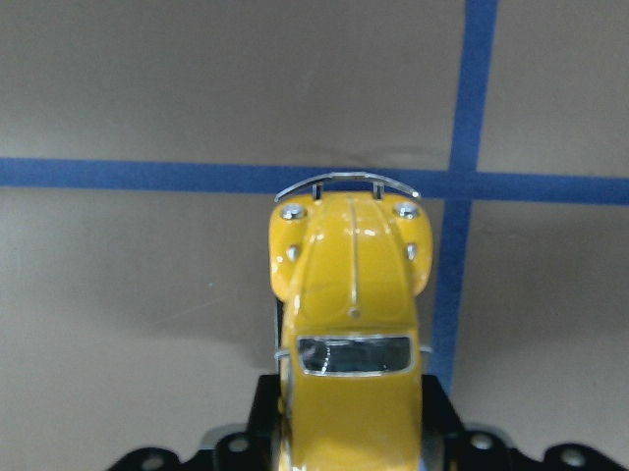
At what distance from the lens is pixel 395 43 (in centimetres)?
15.2

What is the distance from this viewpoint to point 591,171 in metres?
0.16

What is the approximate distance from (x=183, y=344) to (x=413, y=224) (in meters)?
0.10

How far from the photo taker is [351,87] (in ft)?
0.51

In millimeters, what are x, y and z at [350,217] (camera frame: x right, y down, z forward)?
(9, -5, 135)

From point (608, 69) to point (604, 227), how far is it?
0.185 ft

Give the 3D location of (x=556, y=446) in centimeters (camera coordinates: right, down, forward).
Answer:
(5.7, 5.1, 10.9)

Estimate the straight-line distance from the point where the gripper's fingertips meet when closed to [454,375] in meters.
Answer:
0.05

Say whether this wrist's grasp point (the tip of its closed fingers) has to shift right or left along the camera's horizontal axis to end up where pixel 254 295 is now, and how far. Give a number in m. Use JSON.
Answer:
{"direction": "left", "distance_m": 0.036}

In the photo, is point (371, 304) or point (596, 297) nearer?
point (371, 304)

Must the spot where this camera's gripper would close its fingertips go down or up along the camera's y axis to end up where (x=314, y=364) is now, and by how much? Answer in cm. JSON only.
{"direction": "up", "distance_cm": 2.3}

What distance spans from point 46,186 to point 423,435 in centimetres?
15.1

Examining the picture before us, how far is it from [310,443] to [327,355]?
24 mm

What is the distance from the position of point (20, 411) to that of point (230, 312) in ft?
0.31

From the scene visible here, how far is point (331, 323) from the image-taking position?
0.13 m

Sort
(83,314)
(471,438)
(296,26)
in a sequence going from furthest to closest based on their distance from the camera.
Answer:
(83,314), (296,26), (471,438)

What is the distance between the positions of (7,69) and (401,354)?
156mm

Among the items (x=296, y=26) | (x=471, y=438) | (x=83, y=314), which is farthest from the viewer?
(x=83, y=314)

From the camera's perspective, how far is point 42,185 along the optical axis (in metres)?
0.16

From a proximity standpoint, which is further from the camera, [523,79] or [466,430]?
[523,79]

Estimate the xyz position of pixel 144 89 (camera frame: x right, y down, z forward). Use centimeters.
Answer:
(-5.9, -4.9, 15.3)

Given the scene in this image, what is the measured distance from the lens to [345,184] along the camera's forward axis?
0.16m

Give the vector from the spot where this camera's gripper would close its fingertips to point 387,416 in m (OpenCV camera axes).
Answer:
(0.007, -0.009, -0.038)

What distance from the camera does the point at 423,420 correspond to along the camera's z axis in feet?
0.45

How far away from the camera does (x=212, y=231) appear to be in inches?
6.53

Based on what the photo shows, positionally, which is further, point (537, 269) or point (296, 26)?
point (537, 269)

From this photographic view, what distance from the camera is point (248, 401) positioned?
0.18 metres
